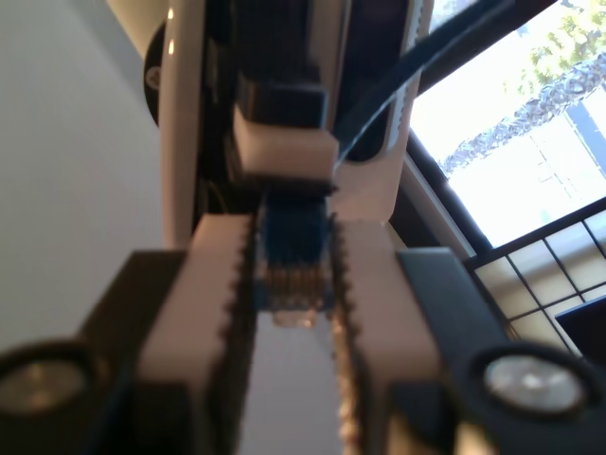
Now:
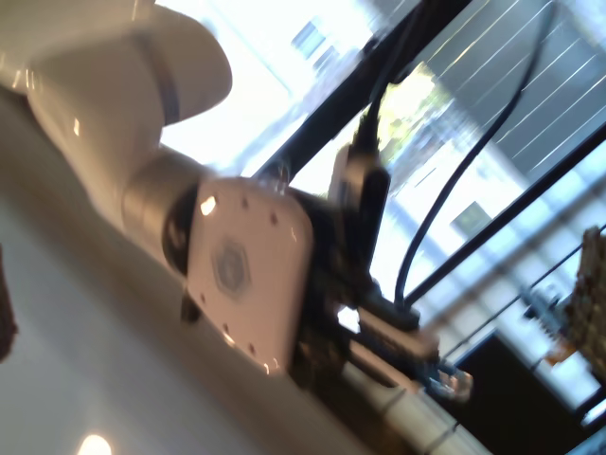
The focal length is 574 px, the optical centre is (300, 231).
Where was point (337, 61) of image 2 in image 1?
out of view
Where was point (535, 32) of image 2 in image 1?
out of view
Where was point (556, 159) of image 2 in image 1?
out of view
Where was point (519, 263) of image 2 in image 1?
out of view
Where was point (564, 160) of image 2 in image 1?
out of view
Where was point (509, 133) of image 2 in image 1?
out of view
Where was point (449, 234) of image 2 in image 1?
out of view
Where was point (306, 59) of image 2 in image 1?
out of view
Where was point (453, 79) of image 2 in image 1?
out of view
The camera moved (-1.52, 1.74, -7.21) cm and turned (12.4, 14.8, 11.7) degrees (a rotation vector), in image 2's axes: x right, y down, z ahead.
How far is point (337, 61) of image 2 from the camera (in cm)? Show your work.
Match in image 1: out of view, so can't triangulate
Estimated depth ≈ 263.2 cm
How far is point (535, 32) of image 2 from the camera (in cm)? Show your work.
Match in image 1: out of view, so can't triangulate
Estimated depth ≈ 259.0 cm
